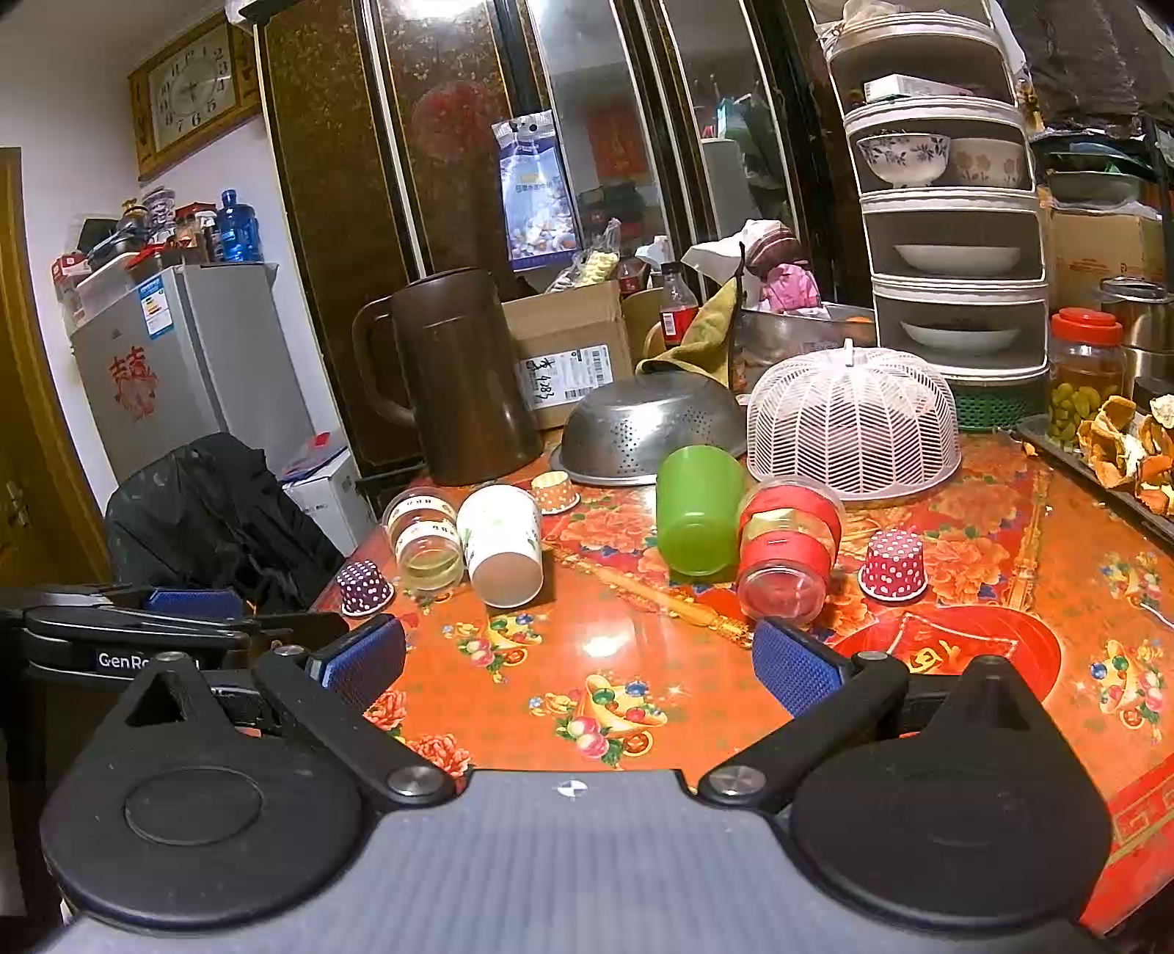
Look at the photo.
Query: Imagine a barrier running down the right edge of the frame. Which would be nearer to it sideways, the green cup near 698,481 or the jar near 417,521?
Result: the green cup
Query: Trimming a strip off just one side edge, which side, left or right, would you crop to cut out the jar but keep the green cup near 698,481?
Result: left
